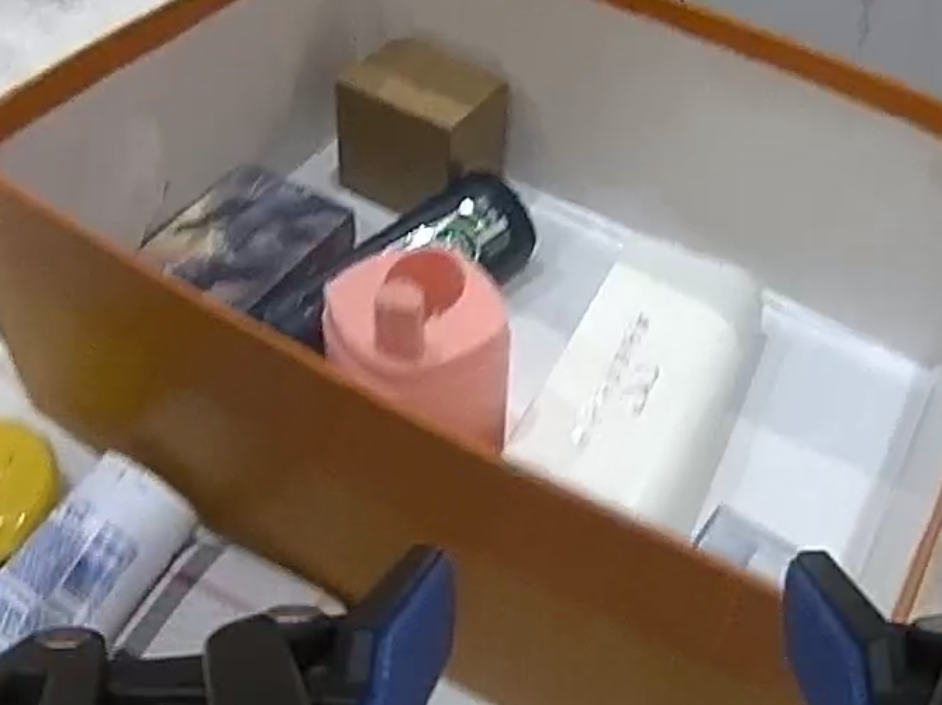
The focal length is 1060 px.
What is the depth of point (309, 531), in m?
0.27
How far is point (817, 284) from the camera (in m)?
0.41
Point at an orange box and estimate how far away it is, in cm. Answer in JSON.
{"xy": [877, 208], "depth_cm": 37.6}
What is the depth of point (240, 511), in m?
0.29
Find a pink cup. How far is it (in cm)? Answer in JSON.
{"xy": [416, 322], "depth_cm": 28.0}
